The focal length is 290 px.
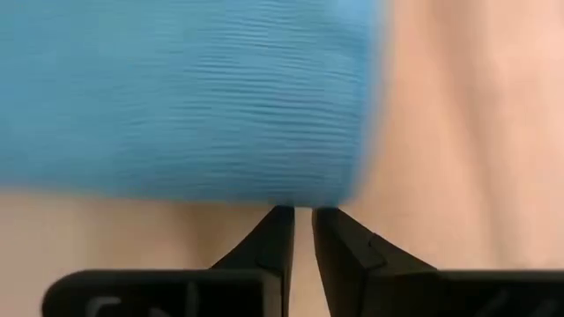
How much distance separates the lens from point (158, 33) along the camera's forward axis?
9.3cm

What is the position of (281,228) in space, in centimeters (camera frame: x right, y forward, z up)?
(0.1, 7.9, -1.9)

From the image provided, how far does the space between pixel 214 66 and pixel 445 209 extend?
0.119m

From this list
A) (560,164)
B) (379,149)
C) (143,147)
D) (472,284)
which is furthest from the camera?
(560,164)

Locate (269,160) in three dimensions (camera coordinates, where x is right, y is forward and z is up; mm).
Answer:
(-3, 91, 0)

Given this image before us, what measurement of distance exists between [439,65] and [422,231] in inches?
3.03

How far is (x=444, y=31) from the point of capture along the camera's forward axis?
0.132 m

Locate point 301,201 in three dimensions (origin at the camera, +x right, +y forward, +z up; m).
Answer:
(0.007, 0.096, -0.014)

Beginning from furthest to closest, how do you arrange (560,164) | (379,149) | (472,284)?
(560,164), (379,149), (472,284)

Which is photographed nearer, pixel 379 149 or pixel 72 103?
pixel 72 103

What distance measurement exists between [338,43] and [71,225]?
11.2 centimetres

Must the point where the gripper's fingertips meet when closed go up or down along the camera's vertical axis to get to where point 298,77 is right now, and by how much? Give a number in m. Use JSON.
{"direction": "up", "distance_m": 0.045}

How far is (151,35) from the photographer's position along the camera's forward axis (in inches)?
3.65

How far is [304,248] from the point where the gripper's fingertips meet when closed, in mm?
21

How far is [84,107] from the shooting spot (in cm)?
9.0

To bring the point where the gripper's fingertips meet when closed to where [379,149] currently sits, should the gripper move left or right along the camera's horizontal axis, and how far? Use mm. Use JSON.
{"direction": "right", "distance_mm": 33}

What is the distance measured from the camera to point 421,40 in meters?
0.130

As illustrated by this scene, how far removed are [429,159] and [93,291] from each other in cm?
13.4

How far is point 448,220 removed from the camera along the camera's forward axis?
0.133m

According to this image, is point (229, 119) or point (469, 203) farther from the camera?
point (469, 203)

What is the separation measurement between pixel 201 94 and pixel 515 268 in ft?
0.555

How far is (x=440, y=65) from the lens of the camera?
0.433 ft

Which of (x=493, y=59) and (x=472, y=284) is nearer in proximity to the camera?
(x=472, y=284)

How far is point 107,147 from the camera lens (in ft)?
0.293

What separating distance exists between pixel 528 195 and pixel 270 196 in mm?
138

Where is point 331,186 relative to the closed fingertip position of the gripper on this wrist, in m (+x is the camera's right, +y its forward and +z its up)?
(0.007, -0.015, 0.010)

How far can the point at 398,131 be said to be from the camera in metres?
0.128
